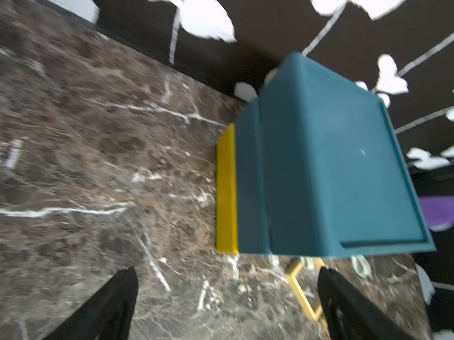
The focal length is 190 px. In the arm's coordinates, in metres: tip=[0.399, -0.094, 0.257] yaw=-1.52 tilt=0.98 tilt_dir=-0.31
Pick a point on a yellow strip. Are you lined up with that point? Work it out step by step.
Yellow strip: at (227, 221)
Going straight down, the gripper lands at: (155, 267)
Gap right in the picture: about 0.089 m
Gap up in the picture: about 0.061 m
Picture right, in the arm's axes = (cos(yaw), sin(yaw)) = (cos(-1.52), sin(-1.52)) = (0.051, -0.999)
Picture up, in the arm's axes = (-sin(yaw), cos(yaw)) = (0.999, 0.051)
Move = gap right * picture right + gap up * picture up = 0.089 * (0.051, -0.999) + 0.061 * (0.999, 0.051) = (0.065, -0.086) m
Goal = tip + move = (0.399, -0.094) + (0.065, -0.086) = (0.464, -0.180) m
Distance to move = sqrt(0.065^2 + (-0.086)^2) = 0.108 m
Lined up (within 0.02 m)? 0.108 >= 0.02, so no
